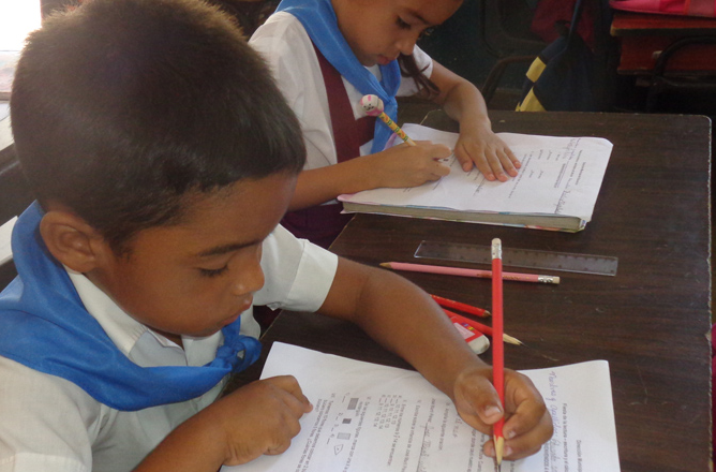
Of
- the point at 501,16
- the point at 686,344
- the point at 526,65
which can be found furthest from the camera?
the point at 526,65

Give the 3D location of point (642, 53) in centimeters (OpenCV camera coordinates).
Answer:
(87, -56, 215)

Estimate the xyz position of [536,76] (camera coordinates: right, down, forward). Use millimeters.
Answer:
(572, -510, 2236)

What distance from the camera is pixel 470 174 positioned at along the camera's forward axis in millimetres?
1181

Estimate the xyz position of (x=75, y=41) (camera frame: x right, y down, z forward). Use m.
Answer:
(-0.26, -0.18, 0.62)

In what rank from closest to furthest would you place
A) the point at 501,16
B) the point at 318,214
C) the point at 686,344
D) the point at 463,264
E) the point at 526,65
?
the point at 686,344 → the point at 463,264 → the point at 318,214 → the point at 501,16 → the point at 526,65

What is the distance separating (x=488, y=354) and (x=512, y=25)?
248 cm

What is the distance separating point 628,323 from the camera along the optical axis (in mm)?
807

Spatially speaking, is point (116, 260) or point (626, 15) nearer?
point (116, 260)

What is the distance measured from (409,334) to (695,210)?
1.73ft

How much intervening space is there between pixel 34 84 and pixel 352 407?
1.45 feet

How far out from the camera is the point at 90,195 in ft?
2.02

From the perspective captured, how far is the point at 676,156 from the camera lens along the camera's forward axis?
1.22 m

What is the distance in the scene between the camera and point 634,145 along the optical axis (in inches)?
50.0

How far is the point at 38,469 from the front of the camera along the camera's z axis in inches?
23.5

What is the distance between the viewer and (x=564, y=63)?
7.08 feet

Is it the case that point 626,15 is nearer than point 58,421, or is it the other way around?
point 58,421

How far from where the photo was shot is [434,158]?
1183 mm

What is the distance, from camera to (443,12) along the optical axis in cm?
126

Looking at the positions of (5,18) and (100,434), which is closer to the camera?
(100,434)

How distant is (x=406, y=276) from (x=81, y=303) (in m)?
0.42

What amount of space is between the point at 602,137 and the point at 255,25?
1.83 m

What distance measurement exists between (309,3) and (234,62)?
78 centimetres
